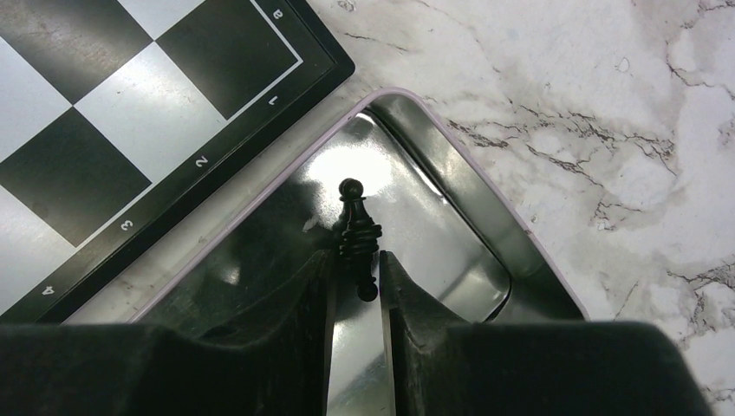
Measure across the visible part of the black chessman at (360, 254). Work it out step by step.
Physical size ≈ 4.9 cm
Edge pixels: (360, 182), (361, 299)
Apparent size = √((361 - 360)² + (299 - 182)²) = 117 px
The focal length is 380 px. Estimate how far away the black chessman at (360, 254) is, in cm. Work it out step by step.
Depth = focal length · physical size / apparent size = 380 · 4.9 / 117 = 15.9 cm
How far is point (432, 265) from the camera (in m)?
0.166
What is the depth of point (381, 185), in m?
0.156
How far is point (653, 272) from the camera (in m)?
0.200
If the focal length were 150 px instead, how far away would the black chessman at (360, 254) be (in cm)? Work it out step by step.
Depth = focal length · physical size / apparent size = 150 · 4.9 / 117 = 6.3 cm
